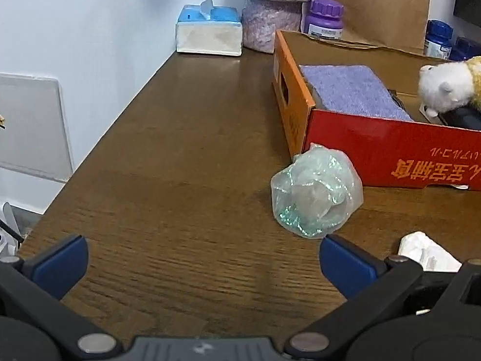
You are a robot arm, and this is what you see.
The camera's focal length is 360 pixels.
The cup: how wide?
Close to 68 millimetres.
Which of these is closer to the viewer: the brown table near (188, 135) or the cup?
The cup, by the look of it.
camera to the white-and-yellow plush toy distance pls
325 millimetres.
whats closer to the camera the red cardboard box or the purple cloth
The red cardboard box, I think.
